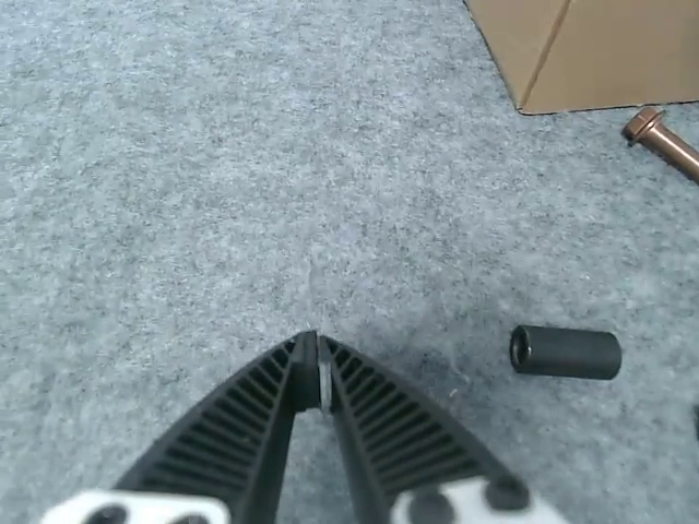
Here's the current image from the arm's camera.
Q1. what's the real distance the black sleeve seen at (x=566, y=354) to the cardboard box seen at (x=579, y=48)
A1. ~0.142m

Q2. What is the distance between the camera and the black sleeve seen at (x=566, y=354)?
A2. ~0.176m

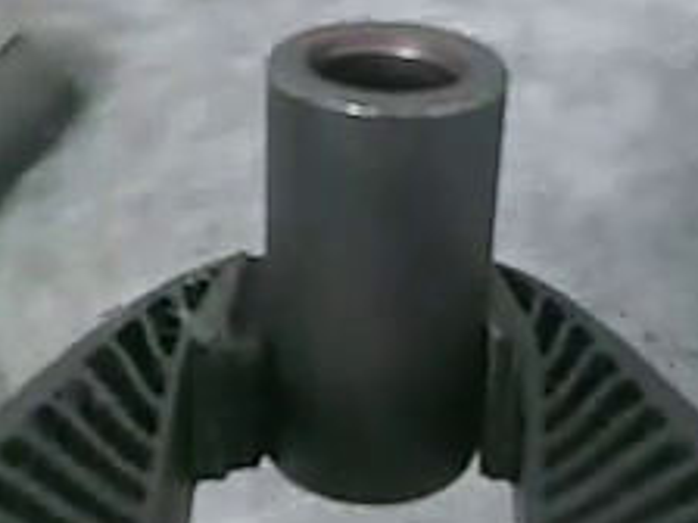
Q3. What is the distance between the camera and the dark grey tubular sleeve seen at (x=387, y=222)?
A3. ~0.115m

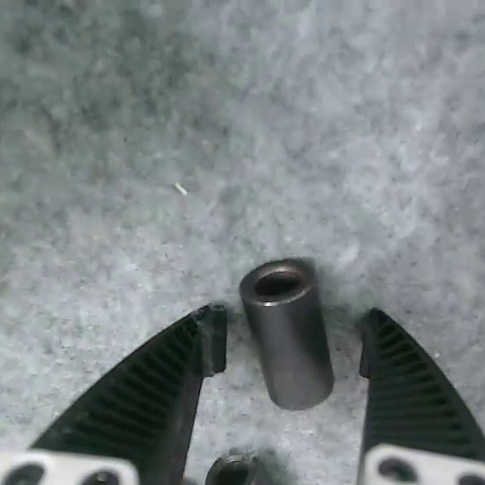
Q4. What is the distance between the camera and the dark metal sleeve seen at (x=287, y=345)?
A4. ~0.106m

